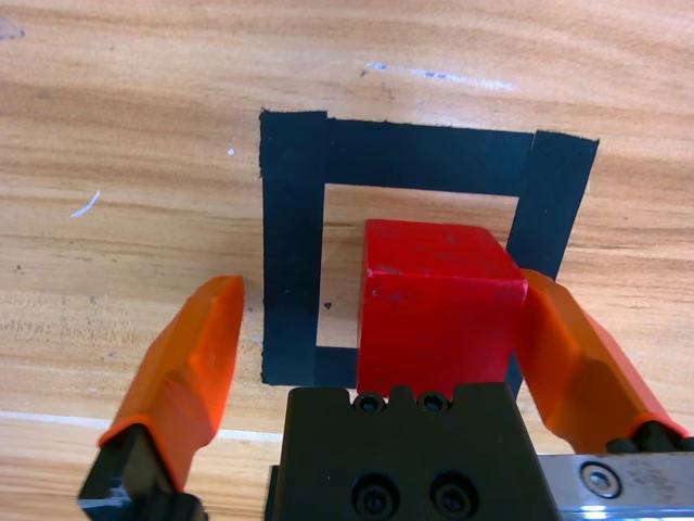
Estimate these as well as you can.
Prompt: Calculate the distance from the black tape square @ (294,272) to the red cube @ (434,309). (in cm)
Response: 5.9 centimetres.

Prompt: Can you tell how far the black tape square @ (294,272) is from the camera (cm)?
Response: 14.9 centimetres.

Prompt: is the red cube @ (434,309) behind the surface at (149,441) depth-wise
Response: Yes.

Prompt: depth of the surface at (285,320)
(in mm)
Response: 158 millimetres.

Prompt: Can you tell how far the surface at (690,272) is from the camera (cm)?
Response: 14.5 centimetres.

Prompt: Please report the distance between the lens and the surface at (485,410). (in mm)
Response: 66 millimetres.

